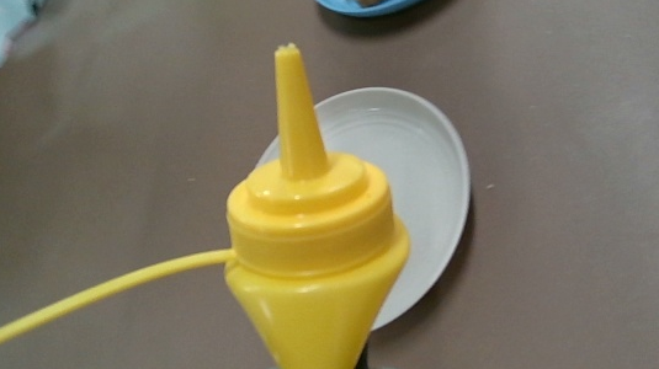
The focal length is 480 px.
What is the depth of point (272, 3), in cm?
54.5
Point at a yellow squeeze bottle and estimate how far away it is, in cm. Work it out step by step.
Location: (319, 241)
Endpoints: (231, 233), (390, 285)
Size in pixels = √((390 - 231)² + (285 - 233)²) = 167 px
Physical size ≈ 3.9 cm
Distance from the camera = focal length × physical size / size in pixels = 480 × 3.9 / 167 = 11.2 cm
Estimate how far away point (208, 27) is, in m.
0.587
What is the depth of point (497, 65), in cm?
37.1
